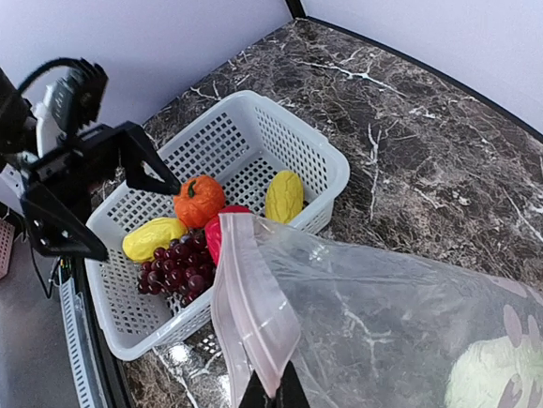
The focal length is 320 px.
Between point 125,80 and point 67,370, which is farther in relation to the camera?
point 125,80

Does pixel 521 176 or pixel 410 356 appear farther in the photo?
pixel 521 176

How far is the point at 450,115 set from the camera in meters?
0.431

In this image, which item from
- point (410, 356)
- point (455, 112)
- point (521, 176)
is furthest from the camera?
point (455, 112)

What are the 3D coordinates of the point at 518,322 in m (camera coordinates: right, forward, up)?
(0.259, 0.253, -0.123)

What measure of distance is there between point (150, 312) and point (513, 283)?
18.25 inches

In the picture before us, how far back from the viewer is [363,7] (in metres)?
0.569

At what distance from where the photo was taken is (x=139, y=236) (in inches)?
17.99

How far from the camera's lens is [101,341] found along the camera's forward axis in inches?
17.78

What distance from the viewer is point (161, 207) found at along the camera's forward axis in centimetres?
50.3

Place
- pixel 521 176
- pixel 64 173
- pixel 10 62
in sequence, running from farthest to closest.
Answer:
pixel 10 62, pixel 521 176, pixel 64 173

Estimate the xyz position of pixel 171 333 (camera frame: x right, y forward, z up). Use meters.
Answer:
(-0.105, 0.306, -0.135)

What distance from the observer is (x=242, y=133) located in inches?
19.95

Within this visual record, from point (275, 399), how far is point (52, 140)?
26.3 cm

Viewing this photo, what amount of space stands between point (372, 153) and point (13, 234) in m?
1.000

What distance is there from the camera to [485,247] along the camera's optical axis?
0.320m

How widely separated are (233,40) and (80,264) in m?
0.666

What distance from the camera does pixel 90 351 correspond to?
45.0cm

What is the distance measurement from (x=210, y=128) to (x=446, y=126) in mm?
362

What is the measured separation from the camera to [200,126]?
0.473 metres

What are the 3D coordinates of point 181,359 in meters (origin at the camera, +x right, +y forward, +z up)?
(-0.123, 0.390, -0.211)

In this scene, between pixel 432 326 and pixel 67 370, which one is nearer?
pixel 432 326

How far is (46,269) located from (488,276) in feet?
2.758
